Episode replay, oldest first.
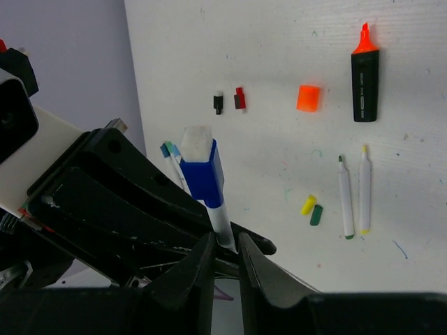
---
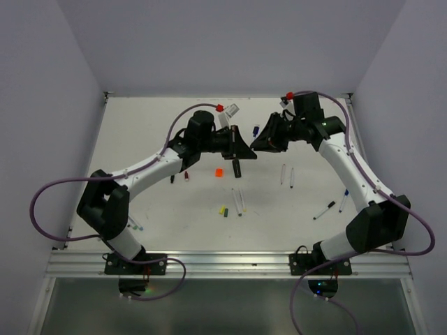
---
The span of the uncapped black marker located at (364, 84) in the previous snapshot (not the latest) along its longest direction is 9.9 cm.
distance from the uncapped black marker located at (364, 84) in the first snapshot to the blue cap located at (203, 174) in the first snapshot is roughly 25.7 cm
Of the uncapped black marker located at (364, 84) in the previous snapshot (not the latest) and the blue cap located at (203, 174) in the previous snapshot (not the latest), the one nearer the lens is the blue cap.
